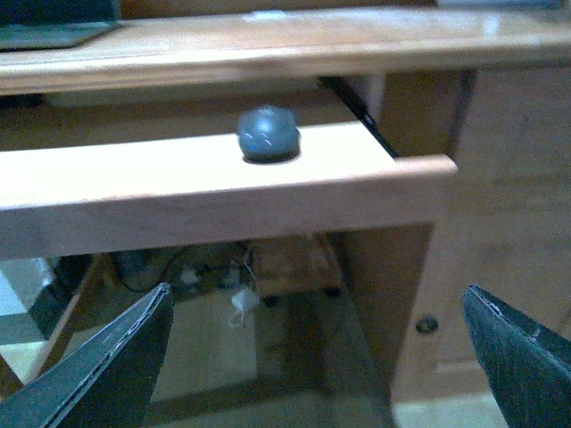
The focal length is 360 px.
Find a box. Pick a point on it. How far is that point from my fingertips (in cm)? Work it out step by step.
Where the fingertips would meet: pixel (313, 298), depth ≈ 10.0 cm
Box: pixel (290, 263), depth ≈ 107.4 cm
Forward = object depth - fingertip depth = 107.4 - 10.0 = 97.4 cm
Right of the fingertips ≈ 0.6 cm
Down from the fingertips ≈ 11.4 cm
Distance = √(forward² + right² + down²) = √(97.4² + 0.6² + 11.4²) = 98.1 cm
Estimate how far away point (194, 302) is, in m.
1.057
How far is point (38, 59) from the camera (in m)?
0.352
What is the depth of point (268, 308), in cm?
102.8
